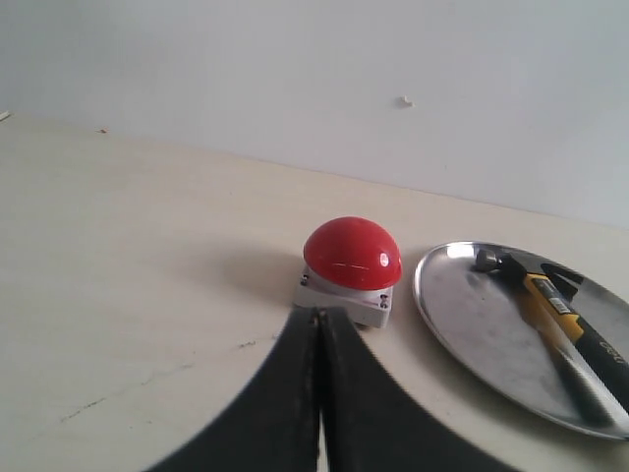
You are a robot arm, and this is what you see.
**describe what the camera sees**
A dark gripper over a pale tabletop, with a red dome-shaped button on a white base and a grey oval plate holding a black and yellow tool.

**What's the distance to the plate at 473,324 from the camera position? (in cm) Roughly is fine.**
approx. 45 centimetres

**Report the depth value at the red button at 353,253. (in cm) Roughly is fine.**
approx. 36 centimetres

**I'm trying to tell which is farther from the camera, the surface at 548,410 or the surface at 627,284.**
the surface at 627,284

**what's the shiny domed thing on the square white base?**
It's a big red push button.

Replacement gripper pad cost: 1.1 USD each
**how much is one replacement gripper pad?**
1.1 USD

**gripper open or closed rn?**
Looks closed.

